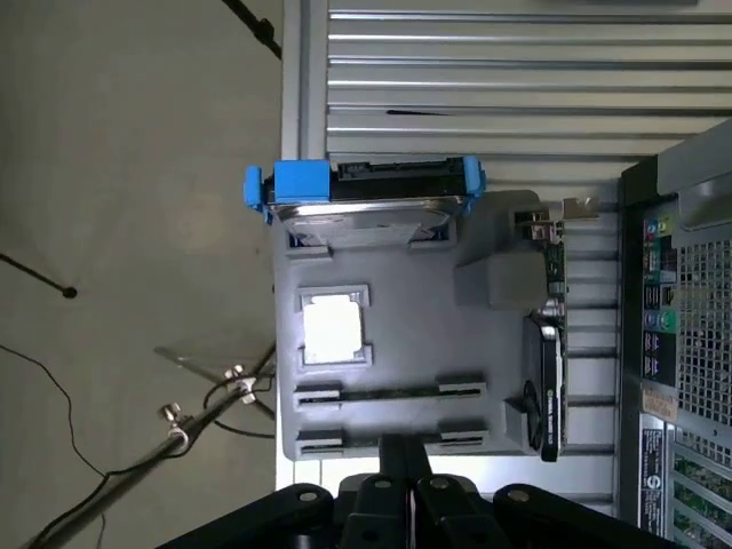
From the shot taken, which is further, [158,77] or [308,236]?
[158,77]

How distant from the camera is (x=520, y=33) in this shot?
1.238 feet

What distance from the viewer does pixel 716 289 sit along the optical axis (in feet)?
0.903

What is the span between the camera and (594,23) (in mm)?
375

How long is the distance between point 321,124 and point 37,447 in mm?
1346

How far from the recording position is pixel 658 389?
0.327m

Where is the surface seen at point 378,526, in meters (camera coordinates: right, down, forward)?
(0.002, 0.047, 0.085)

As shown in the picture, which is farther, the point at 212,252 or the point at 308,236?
the point at 212,252

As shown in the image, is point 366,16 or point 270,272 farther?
point 270,272

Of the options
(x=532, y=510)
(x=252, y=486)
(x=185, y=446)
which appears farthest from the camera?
(x=252, y=486)

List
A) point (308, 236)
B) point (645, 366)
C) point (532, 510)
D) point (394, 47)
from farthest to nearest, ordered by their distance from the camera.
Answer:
point (394, 47) > point (645, 366) > point (308, 236) > point (532, 510)

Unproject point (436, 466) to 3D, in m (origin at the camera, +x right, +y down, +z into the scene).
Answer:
(0.057, 0.150, 0.361)

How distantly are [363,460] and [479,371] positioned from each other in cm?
11.8

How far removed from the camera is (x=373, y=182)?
0.216 m

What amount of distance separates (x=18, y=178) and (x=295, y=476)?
137.4 cm

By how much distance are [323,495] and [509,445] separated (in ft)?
0.967

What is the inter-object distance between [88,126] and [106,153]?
9.9 centimetres

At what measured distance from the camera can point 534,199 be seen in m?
0.366

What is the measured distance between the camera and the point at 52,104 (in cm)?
128.1

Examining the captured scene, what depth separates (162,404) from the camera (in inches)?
48.04

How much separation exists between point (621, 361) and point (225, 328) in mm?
1054

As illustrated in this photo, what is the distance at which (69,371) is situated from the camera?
1229 mm

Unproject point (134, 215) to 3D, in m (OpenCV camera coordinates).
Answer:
(-0.647, -0.180, 1.254)
